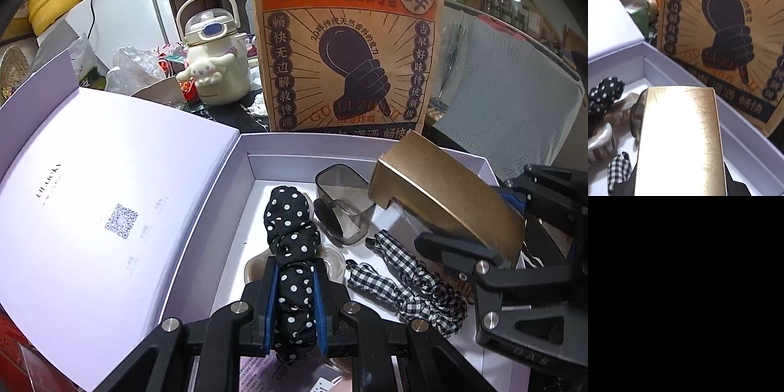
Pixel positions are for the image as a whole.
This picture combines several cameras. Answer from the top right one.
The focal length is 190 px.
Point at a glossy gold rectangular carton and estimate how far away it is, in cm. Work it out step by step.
Pixel: (681, 170)
Opposite edges: (635, 171), (724, 171)
Size in the image = 724 - 635 = 89 px
True size: about 4.3 cm
Depth = focal length * true size / size in the image = 190 * 4.3 / 89 = 9.2 cm
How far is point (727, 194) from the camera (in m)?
0.083
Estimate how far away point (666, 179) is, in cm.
8.6
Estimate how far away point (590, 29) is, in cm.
19.4
